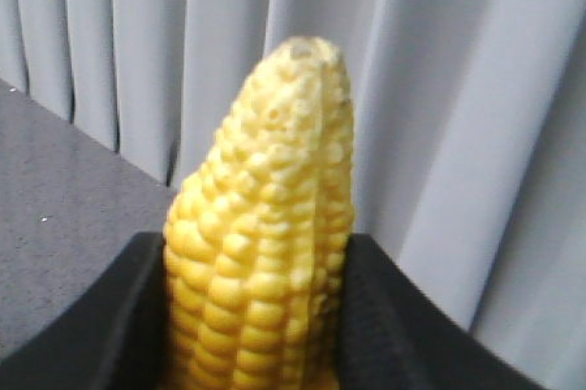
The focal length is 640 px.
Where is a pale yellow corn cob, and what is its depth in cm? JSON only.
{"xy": [259, 221], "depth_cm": 9.9}
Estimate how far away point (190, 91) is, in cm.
81.5
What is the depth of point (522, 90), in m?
0.52
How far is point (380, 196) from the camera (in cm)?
70.3
